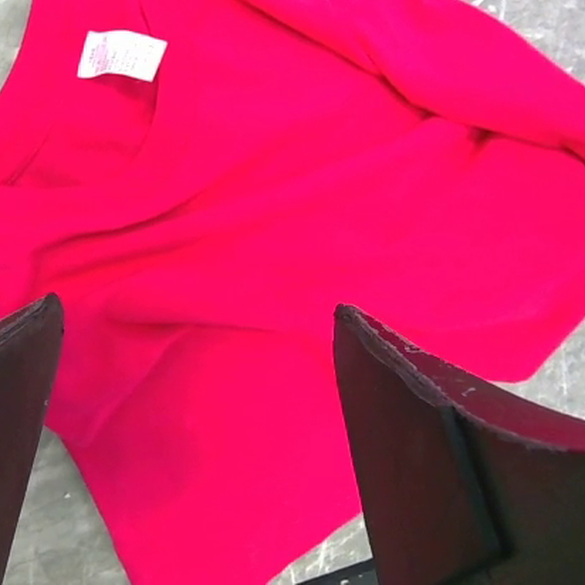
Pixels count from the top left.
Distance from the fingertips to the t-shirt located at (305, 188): 0.194 m.
